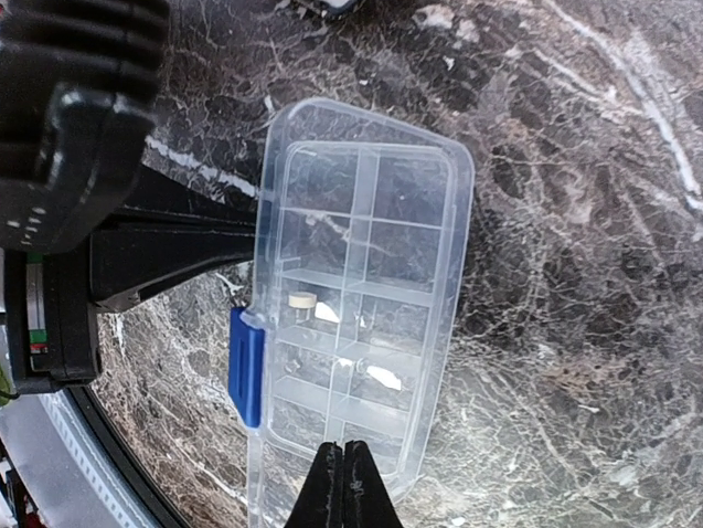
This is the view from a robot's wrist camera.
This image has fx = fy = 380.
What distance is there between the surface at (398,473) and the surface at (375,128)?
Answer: 14.1 centimetres.
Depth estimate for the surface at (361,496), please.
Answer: 6.6 centimetres.
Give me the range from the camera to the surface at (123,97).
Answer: 3.5 centimetres.
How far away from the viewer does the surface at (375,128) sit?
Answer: 13.6 centimetres.
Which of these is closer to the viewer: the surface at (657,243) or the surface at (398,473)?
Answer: The surface at (657,243).
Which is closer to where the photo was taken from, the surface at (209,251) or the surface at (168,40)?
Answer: The surface at (209,251).
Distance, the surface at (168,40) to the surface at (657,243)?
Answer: 26.7 centimetres.
